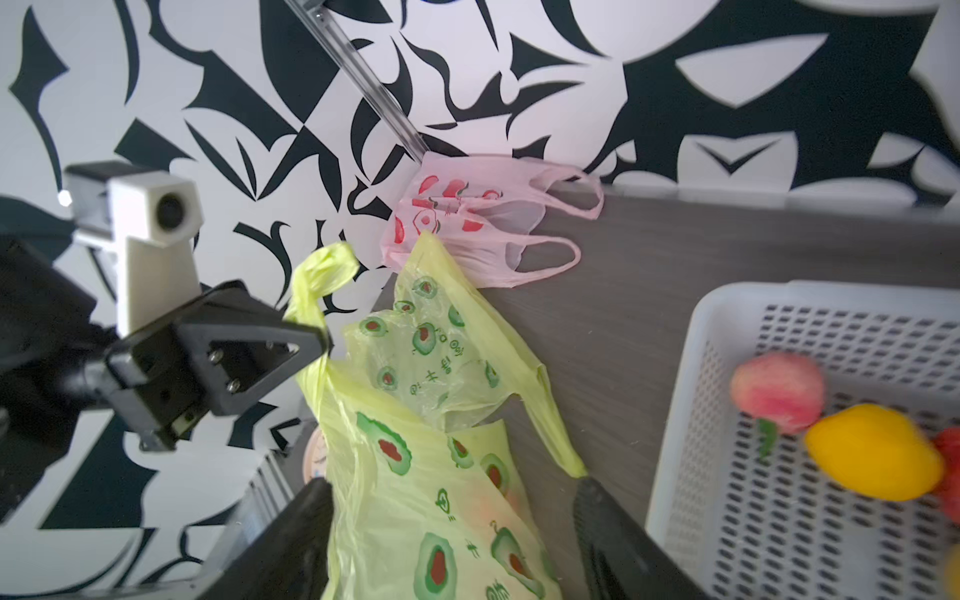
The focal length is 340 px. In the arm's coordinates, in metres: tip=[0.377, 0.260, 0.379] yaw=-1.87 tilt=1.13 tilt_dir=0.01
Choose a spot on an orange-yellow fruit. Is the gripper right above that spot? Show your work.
Orange-yellow fruit: at (851, 457)
Where the gripper would land: (654, 527)
Offset right in the image ~ 0.154 m
Offset up in the image ~ 0.040 m
Image right, in the arm's axes = (cos(yaw), sin(yaw)) = (cos(-1.87), sin(-1.87)) = (-0.295, -0.956)
Image up, in the arm's axes = (-sin(yaw), cos(yaw)) = (0.956, -0.295)
Move = offset right * image right + offset up * image up = 0.154 * (-0.295, -0.956) + 0.040 * (0.956, -0.295) = (-0.007, -0.159) m
New position = tip + move = (0.377, 0.260) + (-0.007, -0.159) = (0.370, 0.101) m
Distance to move = sqrt((-0.007)**2 + (-0.159)**2) = 0.159 m
Lined up (within 0.02 m)? 0.159 >= 0.02, so no
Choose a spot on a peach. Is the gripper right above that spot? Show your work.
Peach: at (778, 386)
Where the gripper would land: (654, 527)
Offset right in the image ~ 0.131 m
Offset up in the image ~ 0.093 m
Image right, in the arm's axes = (cos(yaw), sin(yaw)) = (cos(-1.87), sin(-1.87)) = (-0.295, -0.956)
Image up, in the arm's axes = (-sin(yaw), cos(yaw)) = (0.956, -0.295)
Move = offset right * image right + offset up * image up = 0.131 * (-0.295, -0.956) + 0.093 * (0.956, -0.295) = (0.050, -0.153) m
New position = tip + move = (0.377, 0.260) + (0.050, -0.153) = (0.427, 0.107) m
Distance to move = sqrt(0.050**2 + (-0.153)**2) = 0.161 m
Lined up (within 0.02 m)? 0.161 >= 0.02, so no
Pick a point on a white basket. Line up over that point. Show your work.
White basket: at (765, 532)
Where the gripper would land: (654, 527)
Offset right in the image ~ 0.090 m
Offset up in the image ~ -0.004 m
Image right, in the arm's axes = (cos(yaw), sin(yaw)) = (cos(-1.87), sin(-1.87)) = (-0.295, -0.956)
Image up, in the arm's axes = (-sin(yaw), cos(yaw)) = (0.956, -0.295)
Move = offset right * image right + offset up * image up = 0.090 * (-0.295, -0.956) + (-0.004) * (0.956, -0.295) = (-0.030, -0.085) m
New position = tip + move = (0.377, 0.260) + (-0.030, -0.085) = (0.347, 0.175) m
Distance to move = sqrt((-0.030)**2 + (-0.085)**2) = 0.090 m
Lined up to begin with (within 0.02 m)? 0.090 >= 0.02, so no
